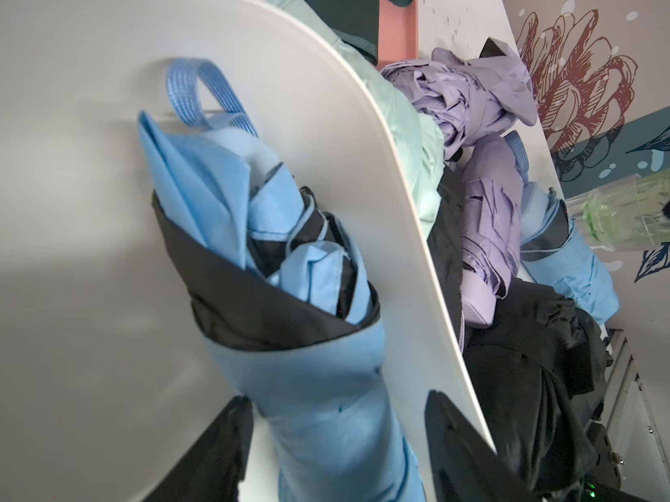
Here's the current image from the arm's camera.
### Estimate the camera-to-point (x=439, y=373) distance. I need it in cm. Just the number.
10.8

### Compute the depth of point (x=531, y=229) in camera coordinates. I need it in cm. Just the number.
26.7

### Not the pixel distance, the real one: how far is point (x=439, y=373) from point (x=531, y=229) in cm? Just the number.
22.8

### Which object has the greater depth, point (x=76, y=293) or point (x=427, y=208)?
point (x=427, y=208)

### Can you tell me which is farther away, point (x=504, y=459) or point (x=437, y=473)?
point (x=504, y=459)

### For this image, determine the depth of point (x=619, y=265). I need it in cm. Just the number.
45.9

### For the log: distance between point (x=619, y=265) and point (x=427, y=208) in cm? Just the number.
52.5

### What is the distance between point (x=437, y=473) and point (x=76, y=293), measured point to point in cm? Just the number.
13.9

